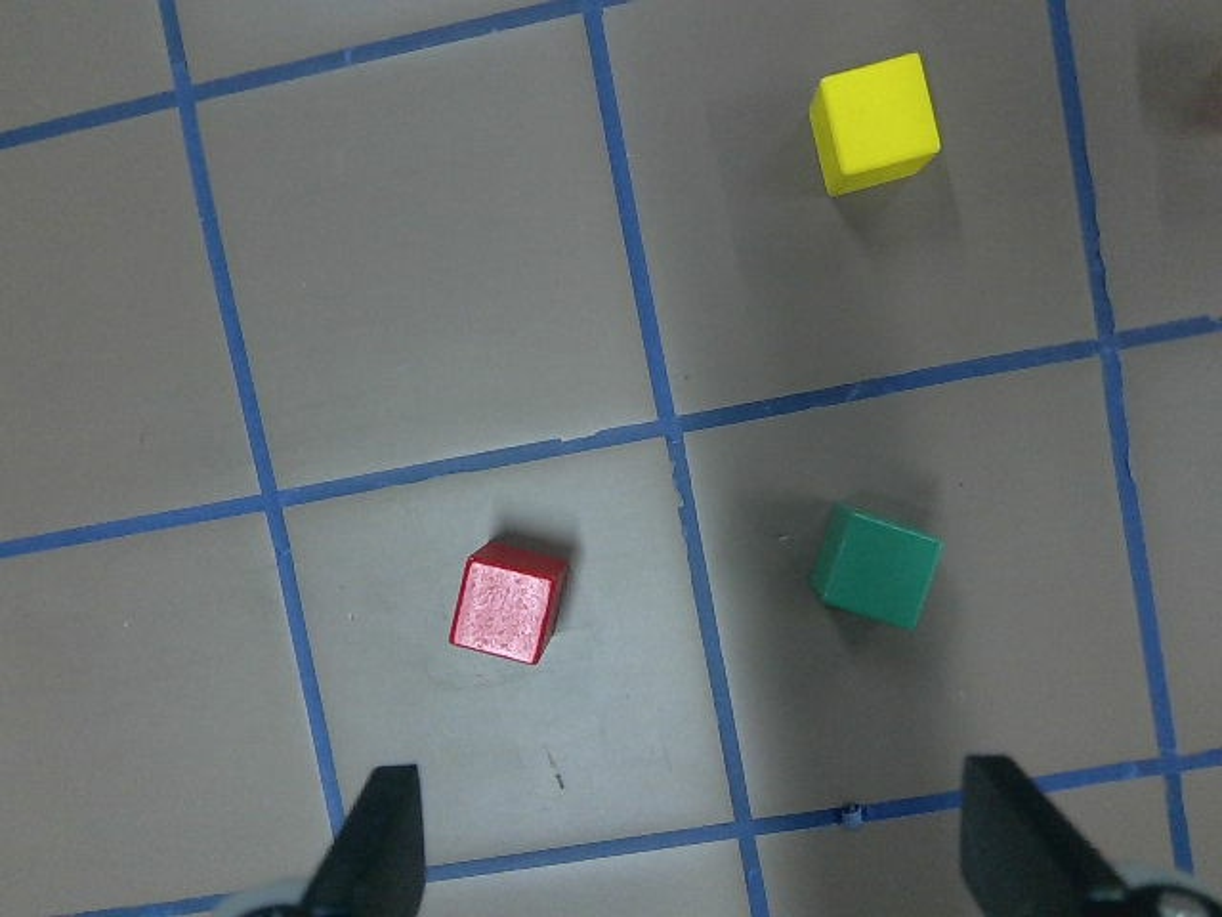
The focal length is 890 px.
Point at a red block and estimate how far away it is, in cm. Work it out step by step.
Position in the image: (506, 610)
Edges: (495, 653), (521, 549)
Apparent span = sqrt((521 - 495)^2 + (653 - 549)^2) = 107 px
Actual span: about 5.8 cm
Depth = focal length * actual span / apparent span = 890 * 5.8 / 107 = 48.2 cm
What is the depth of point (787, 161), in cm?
48.1
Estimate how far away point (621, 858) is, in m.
0.520
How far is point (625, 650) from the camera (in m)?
0.510
